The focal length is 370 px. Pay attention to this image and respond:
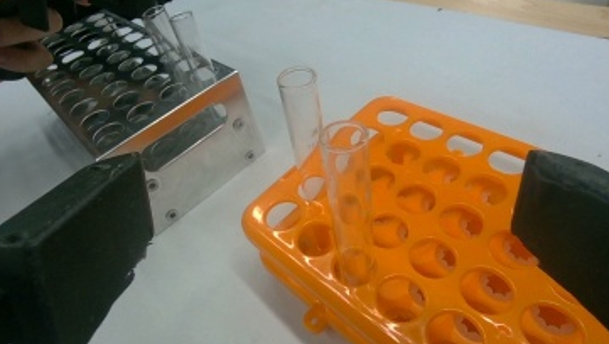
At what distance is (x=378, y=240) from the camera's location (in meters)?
0.161

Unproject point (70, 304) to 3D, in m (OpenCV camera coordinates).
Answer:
(-0.038, 0.021, 0.059)

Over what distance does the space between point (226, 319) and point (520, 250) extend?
147 mm

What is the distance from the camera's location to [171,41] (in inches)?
9.37

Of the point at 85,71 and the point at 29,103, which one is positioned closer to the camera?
the point at 85,71

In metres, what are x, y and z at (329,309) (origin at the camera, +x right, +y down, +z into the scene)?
(0.010, 0.057, 0.152)

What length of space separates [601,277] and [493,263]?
7.8cm

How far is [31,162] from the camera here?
13.35 inches

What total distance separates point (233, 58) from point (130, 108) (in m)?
0.199

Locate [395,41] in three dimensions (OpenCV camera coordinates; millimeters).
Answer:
(91, -130, 363)

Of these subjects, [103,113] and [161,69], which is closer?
[103,113]

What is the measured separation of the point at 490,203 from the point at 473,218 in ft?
0.045

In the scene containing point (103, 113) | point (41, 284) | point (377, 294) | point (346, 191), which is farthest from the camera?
point (103, 113)

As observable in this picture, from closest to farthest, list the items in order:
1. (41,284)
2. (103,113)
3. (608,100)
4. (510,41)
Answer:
1. (41,284)
2. (103,113)
3. (608,100)
4. (510,41)

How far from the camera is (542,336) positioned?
0.409 ft

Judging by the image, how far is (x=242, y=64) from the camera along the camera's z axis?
1.281 ft

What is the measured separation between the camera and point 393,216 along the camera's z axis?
0.166 metres

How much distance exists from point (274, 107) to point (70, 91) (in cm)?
15.6

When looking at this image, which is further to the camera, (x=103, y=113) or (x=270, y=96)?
(x=270, y=96)

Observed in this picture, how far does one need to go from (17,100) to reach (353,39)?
402 millimetres

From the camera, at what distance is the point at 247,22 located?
0.463m

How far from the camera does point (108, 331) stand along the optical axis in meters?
0.206

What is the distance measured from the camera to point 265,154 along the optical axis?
285 millimetres
